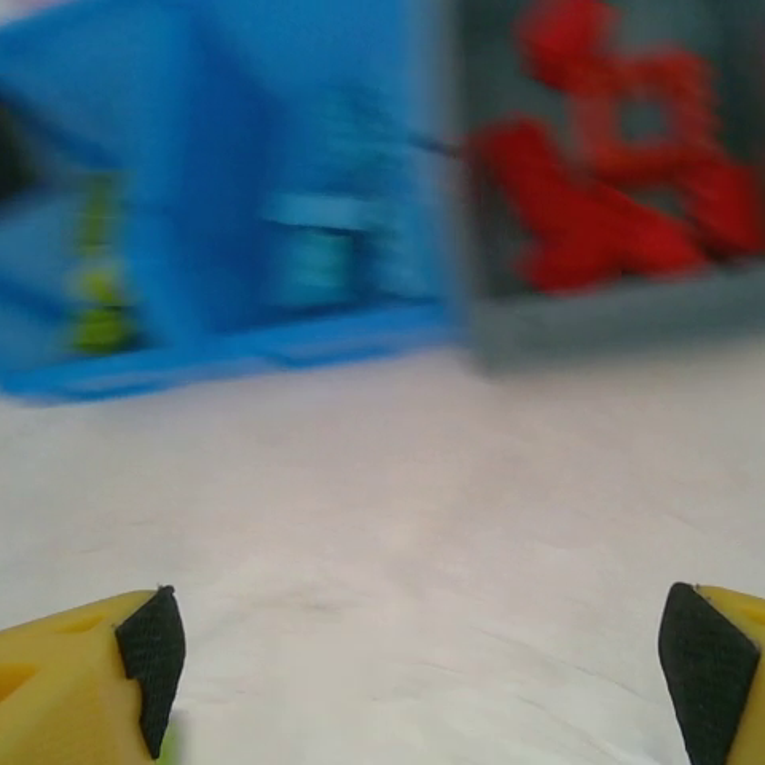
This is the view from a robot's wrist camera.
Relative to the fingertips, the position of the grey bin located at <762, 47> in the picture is higher.
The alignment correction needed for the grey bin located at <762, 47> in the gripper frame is 6.1 in right and 3.4 in up.
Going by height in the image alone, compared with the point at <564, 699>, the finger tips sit higher.
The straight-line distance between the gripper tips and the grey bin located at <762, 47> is 12.0 in.
